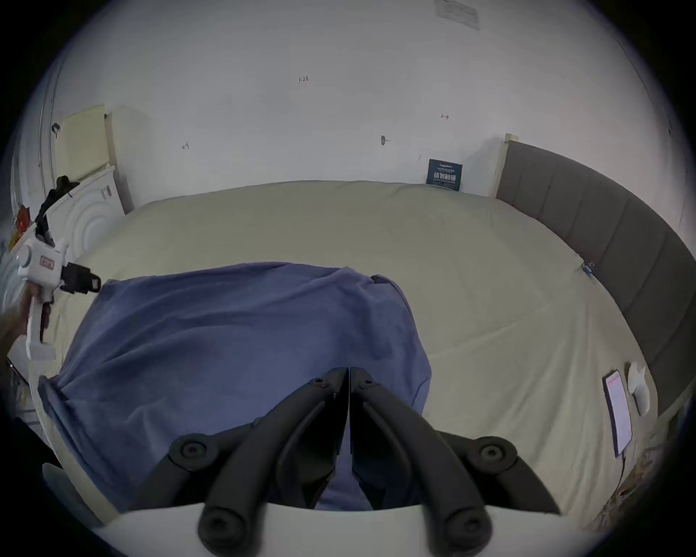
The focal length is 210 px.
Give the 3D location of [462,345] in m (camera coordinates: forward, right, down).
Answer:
(0.215, 0.136, 0.079)

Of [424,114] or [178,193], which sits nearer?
[424,114]

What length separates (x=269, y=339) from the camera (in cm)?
21.1

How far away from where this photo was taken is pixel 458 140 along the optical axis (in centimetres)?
71.0

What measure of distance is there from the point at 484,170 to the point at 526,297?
33.50 inches

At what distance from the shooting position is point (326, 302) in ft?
0.793

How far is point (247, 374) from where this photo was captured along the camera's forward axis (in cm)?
18.1

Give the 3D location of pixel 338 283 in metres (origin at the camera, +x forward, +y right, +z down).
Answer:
(0.252, -0.013, 0.006)

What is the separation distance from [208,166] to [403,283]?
1.061 meters

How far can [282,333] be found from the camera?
0.217 metres

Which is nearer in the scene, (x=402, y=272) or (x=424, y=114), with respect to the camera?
(x=402, y=272)

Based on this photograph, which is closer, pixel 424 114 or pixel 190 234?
pixel 190 234

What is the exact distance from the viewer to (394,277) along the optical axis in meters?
0.306

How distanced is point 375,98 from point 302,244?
745 millimetres

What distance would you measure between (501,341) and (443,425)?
5.48 inches

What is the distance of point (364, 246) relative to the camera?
37.2cm

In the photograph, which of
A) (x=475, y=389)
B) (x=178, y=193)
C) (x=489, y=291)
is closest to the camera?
(x=475, y=389)

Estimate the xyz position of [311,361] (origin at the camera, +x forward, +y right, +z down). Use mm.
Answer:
(196, -37, 84)

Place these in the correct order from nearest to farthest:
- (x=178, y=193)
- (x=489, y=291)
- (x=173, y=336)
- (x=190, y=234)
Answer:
1. (x=173, y=336)
2. (x=489, y=291)
3. (x=190, y=234)
4. (x=178, y=193)

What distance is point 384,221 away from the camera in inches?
18.13

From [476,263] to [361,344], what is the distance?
278mm

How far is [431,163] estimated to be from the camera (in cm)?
79.4

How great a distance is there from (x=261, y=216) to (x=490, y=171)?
105.2cm
